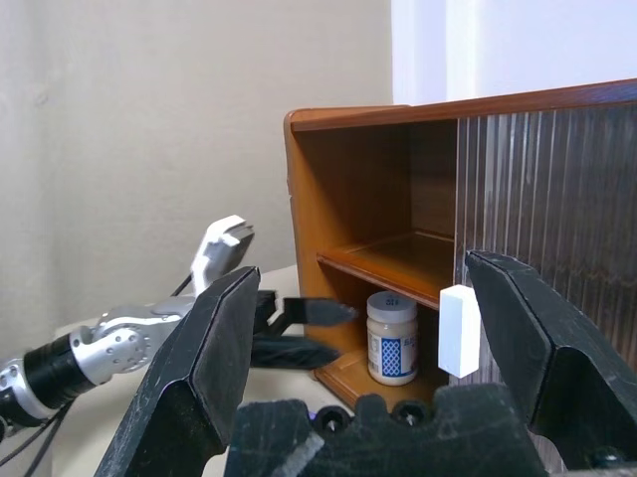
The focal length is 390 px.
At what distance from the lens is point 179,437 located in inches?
2.66

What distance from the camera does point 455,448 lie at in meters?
0.057

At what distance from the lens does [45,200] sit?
0.659 m

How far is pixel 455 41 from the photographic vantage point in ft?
2.551

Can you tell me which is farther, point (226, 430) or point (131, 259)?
point (131, 259)

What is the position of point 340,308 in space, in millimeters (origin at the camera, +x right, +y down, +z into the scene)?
(24, 68, 371)

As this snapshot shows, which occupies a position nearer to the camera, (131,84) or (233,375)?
(233,375)

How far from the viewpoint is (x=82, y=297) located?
2.356 feet

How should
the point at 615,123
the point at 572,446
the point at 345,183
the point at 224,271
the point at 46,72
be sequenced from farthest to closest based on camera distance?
the point at 46,72 → the point at 345,183 → the point at 224,271 → the point at 615,123 → the point at 572,446

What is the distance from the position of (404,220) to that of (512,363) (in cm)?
43.5

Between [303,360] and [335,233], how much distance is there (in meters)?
0.173

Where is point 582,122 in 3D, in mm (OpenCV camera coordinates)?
(147, -62, 215)

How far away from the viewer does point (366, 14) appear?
0.866 metres

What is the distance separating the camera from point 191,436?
0.070 meters

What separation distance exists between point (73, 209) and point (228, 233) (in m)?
0.506

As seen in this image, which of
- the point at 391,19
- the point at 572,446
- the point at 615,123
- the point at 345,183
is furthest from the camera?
the point at 391,19

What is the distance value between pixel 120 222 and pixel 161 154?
0.481 ft

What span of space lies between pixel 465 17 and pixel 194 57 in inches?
20.52

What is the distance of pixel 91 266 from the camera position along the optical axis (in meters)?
0.715

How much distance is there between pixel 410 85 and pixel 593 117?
2.371 ft

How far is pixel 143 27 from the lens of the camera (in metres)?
0.675

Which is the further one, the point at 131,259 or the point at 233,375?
the point at 131,259

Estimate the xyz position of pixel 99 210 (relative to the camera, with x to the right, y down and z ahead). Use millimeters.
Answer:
(-390, -46, 702)
